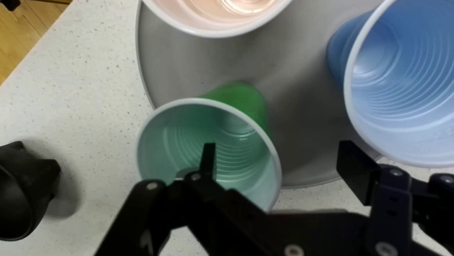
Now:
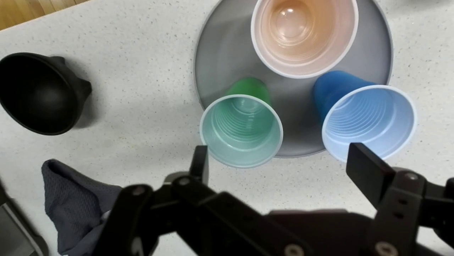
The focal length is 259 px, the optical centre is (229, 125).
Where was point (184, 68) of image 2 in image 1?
[144, 104]
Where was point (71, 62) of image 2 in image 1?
[29, 143]
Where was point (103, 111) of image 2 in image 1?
[82, 189]
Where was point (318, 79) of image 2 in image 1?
[329, 43]
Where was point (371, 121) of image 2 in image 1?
out of view
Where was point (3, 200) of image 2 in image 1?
out of view
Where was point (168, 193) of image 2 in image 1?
on the gripper
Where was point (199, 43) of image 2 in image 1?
[142, 62]
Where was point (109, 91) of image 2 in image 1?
[77, 163]
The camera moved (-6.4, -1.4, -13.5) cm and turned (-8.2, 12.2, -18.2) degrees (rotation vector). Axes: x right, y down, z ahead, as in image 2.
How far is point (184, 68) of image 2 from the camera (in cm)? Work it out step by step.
Match in image 1: (144, 104)
Lens distortion: small
With the camera's turn undone = (144, 104) rotated by (8.2, -12.2, 18.2) degrees = (93, 24)
Shift in x = 93 - 184 = -91 px
Pixels from centre = 93 - 229 = -136 px
Depth = (focal length · move right - pixels from centre · move ahead) / shift = (259 · (-6.4) - (-136) · (-13.5)) / (-91) = (-1657.6 - 1836) / (-91) = -3493.6 / (-91) = 38.4 cm
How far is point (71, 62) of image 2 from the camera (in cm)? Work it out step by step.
Match in image 1: (29, 143)
Lens distortion: small
With the camera's turn undone = (29, 143) rotated by (8.2, -12.2, 18.2) degrees = (-71, 17)
Shift in x = -71 - 71 = -142 px
Pixels from centre = -71 - 229 = -300 px
Depth = (focal length · move right - pixels from centre · move ahead) / shift = (259 · (-6.4) - (-300) · (-13.5)) / (-142) = (-1657.6 - 4050) / (-142) = -5707.6 / (-142) = 40.2 cm
